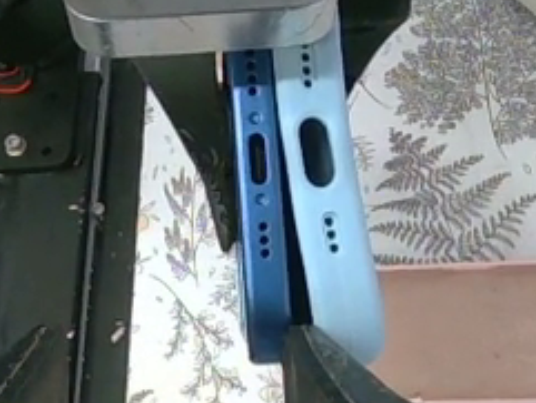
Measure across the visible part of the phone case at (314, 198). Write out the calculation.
Real size ≈ 1.2 cm
Edges: (290, 203), (358, 192)
Apparent size = √((358 − 290)² + (203 − 192)²) = 69 px
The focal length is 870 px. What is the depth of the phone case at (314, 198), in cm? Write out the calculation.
Depth = focal length × real size / apparent size = 870 × 1.2 / 69 = 15.1 cm
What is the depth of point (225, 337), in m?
0.478
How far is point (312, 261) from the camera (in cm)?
14.8
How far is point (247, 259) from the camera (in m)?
0.150
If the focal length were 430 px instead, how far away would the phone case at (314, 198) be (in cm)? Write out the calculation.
Depth = focal length × real size / apparent size = 430 × 1.2 / 69 = 7.5 cm
